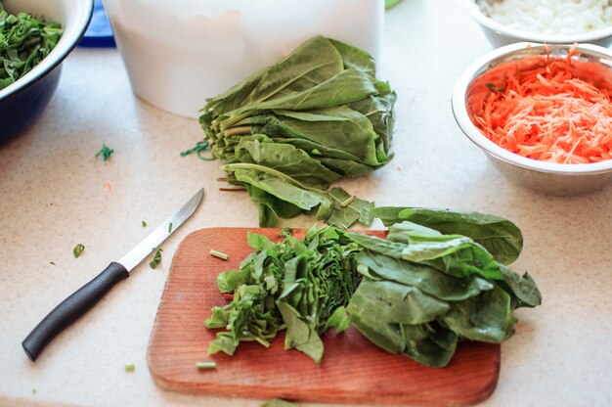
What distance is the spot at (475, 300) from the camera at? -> 70.6cm from the camera.
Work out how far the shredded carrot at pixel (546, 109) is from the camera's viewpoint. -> Roughly 82.3cm from the viewpoint.
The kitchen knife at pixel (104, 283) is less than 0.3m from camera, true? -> No
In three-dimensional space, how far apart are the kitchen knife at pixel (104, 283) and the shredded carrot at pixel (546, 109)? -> My estimate is 35.9cm.
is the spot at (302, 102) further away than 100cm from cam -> No
